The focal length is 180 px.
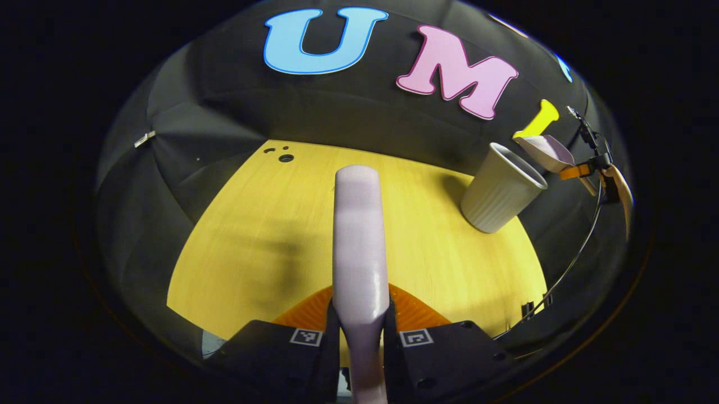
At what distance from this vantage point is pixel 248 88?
393 mm

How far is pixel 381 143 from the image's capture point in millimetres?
616

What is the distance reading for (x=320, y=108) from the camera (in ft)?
1.633

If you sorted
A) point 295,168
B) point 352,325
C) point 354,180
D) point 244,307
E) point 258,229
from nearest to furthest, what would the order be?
1. point 352,325
2. point 354,180
3. point 244,307
4. point 258,229
5. point 295,168

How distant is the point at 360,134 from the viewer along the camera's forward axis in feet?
1.923

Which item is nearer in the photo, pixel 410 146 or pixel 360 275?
pixel 360 275

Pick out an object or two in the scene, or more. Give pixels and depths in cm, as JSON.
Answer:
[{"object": "grey ribbed garbage bin", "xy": [500, 193], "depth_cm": 36.3}, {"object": "small broom", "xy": [358, 235], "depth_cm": 11.3}, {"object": "yellow tabletop", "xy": [253, 235], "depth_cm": 34.3}]

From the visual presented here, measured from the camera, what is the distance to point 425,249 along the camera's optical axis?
39.3 centimetres

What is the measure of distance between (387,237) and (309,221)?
7.26 inches

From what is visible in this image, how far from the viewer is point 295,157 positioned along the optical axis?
0.585 meters

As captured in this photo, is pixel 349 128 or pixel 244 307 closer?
pixel 244 307

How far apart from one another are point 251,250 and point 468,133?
29.92 inches

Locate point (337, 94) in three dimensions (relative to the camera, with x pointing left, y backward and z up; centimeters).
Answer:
(6.8, -45.2, 38.6)

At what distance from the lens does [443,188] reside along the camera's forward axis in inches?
23.14

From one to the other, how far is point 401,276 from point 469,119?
0.585 meters

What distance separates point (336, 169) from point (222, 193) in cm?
36.9

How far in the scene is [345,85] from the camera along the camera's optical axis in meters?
0.419

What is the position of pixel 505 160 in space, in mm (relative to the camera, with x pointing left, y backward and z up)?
(-356, -317, 123)
